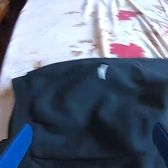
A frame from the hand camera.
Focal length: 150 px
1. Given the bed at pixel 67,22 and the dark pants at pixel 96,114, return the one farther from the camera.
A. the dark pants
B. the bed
B
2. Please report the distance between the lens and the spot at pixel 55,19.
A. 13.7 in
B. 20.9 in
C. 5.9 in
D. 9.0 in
B
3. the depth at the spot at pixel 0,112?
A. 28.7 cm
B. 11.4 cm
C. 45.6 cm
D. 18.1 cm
A
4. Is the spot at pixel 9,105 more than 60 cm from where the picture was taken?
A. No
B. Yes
A
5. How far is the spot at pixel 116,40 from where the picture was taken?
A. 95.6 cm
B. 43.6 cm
B
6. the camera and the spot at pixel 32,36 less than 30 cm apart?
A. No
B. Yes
A
